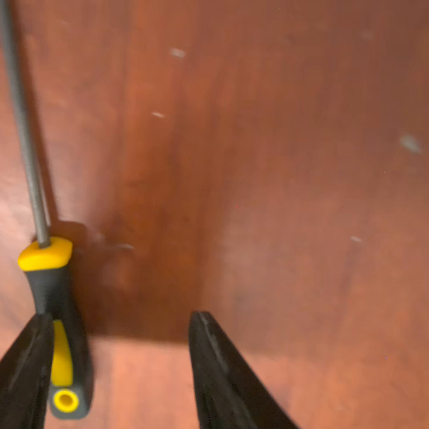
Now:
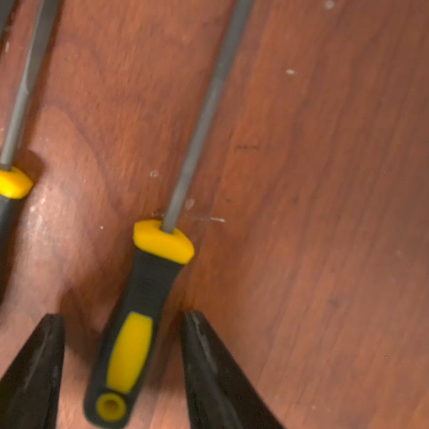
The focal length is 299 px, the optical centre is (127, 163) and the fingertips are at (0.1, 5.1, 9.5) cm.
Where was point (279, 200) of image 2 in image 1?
[172, 222]
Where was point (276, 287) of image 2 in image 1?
[187, 294]
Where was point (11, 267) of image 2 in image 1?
out of view
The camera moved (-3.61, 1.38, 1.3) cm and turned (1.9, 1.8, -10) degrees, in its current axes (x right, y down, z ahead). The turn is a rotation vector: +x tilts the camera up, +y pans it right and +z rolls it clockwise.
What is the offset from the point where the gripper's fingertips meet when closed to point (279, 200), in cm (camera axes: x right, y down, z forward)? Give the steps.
In image 1: (172, 222)
Lens distortion: small
With the camera's turn undone = (172, 222) rotated by (-1.9, -1.8, 10) degrees = (151, 238)
Shift in x = 151 - 279 = -128 px
Pixels from centre = 151 - 127 = 24 px
Depth = (focal length * move right - pixels from centre * move ahead) / shift = (299 * (-3.61) - 24 * 1.3) / (-128) = (-1079.39 - 31.2) / (-128) = -1110.59 / (-128) = 8.7 cm
Right of the camera = (x - centre x) * depth / focal length = (279 - 127) * 8.7 / 299 = 4.4 cm
Down from the camera = (y - centre y) * depth / focal length = (200 - 163) * 8.7 / 299 = 1.1 cm
Offset = (right, down, depth) - fingertips = (4.4, 1.1, 8.7) - (0.1, 5.1, 9.5) = (4.3, -4.0, -0.8) cm
If I closed now, would that point be between the fingertips? no
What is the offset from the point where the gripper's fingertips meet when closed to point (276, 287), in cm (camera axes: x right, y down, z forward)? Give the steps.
In image 1: (187, 294)
Lens distortion: small
With the camera's turn undone = (187, 294) rotated by (-1.9, -1.8, 10) degrees = (153, 313)
Shift in x = 153 - 276 = -123 px
Pixels from centre = 153 - 127 = 26 px
Depth = (focal length * move right - pixels from centre * move ahead) / shift = (299 * (-3.61) - 26 * 1.3) / (-123) = (-1079.39 - 33.8) / (-123) = -1113.19 / (-123) = 9.1 cm
Right of the camera: about 4.5 cm
Down from the camera: about 3.5 cm
Offset = (right, down, depth) - fingertips = (4.5, 3.5, 9.1) - (0.1, 5.1, 9.5) = (4.4, -1.6, -0.4) cm
If I closed now, would that point be between the fingertips? maybe
